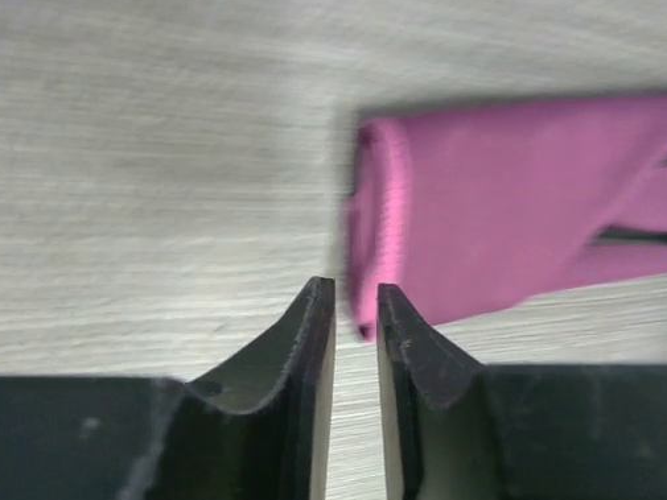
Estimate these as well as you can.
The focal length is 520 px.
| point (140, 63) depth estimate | 6.2 inches |
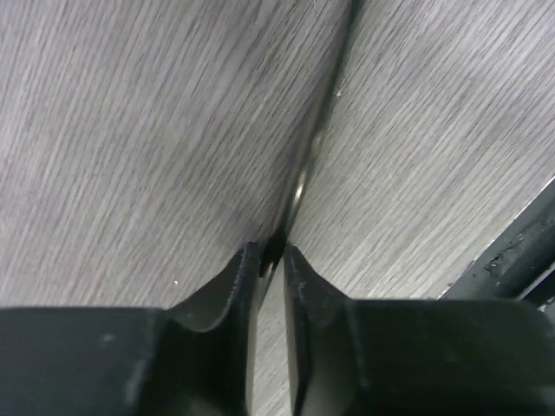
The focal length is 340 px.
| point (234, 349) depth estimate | 2.7 inches |
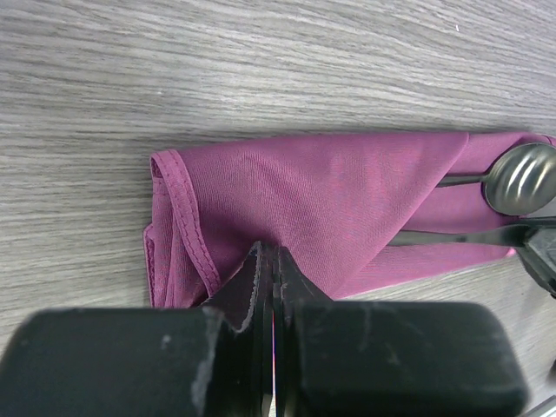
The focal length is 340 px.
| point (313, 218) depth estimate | 5.6 inches |
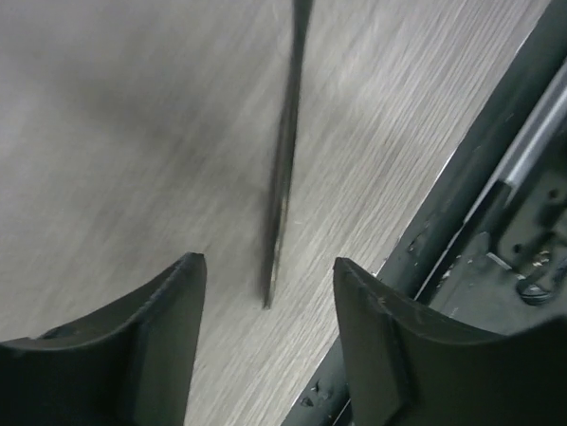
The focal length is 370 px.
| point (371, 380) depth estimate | 3.7 inches |
